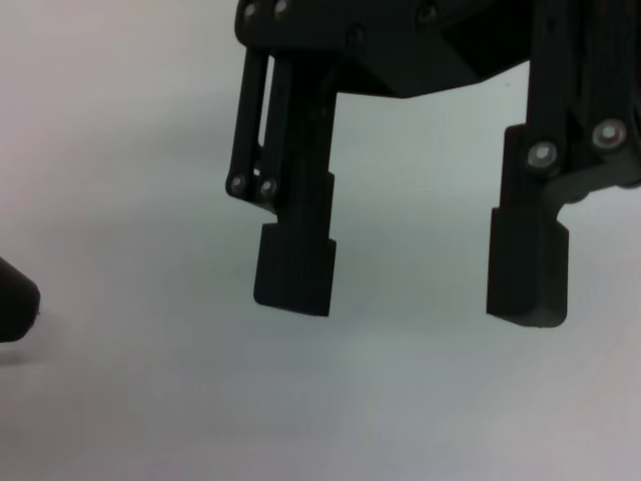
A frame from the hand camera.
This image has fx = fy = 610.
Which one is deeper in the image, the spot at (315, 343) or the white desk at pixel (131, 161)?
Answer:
The white desk at pixel (131, 161)
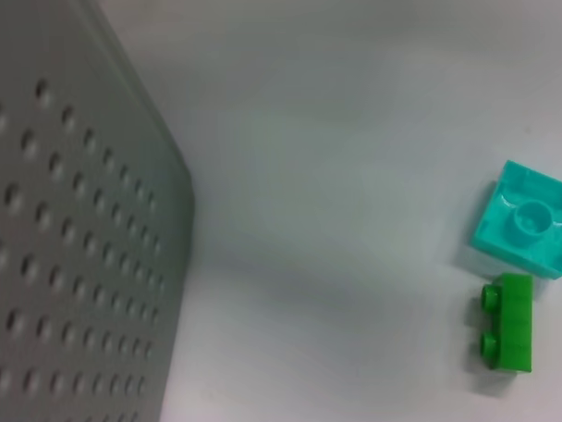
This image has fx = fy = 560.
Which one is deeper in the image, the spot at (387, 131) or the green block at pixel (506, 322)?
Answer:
The spot at (387, 131)
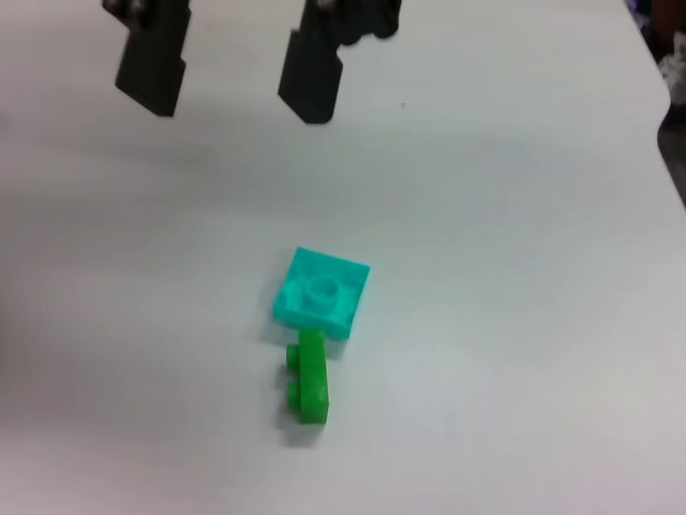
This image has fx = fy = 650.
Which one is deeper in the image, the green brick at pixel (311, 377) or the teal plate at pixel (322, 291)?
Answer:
The teal plate
